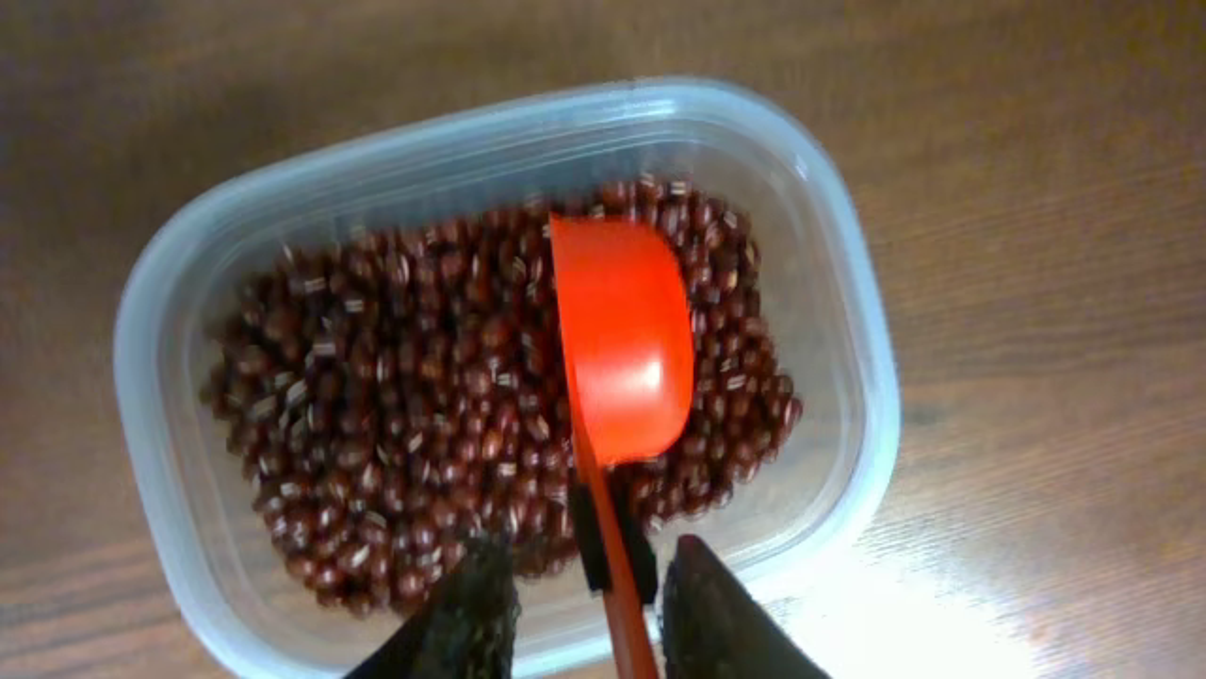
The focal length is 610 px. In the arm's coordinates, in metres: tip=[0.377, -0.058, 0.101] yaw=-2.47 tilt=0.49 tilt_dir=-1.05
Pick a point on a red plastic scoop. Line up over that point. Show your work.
Red plastic scoop: pixel (622, 293)
Going straight down, the gripper lands at: (578, 488)
Gap right in the image ≈ 0.008 m
Gap up in the image ≈ 0.046 m
Image right, in the arm's axes = (cos(yaw), sin(yaw)) = (cos(-2.47), sin(-2.47)) = (-0.783, -0.622)
Image up, in the arm's axes = (-sin(yaw), cos(yaw)) = (0.622, -0.783)
Move = gap right * image right + gap up * image up = 0.008 * (-0.783, -0.622) + 0.046 * (0.622, -0.783) = (0.022, -0.041) m
New position = tip + move = (0.377, -0.058) + (0.022, -0.041) = (0.399, -0.099) m
Length of the move = sqrt(0.022^2 + (-0.041)^2) = 0.047 m
Lined up before moving (within 0.02 m)? 0.047 >= 0.02, so no
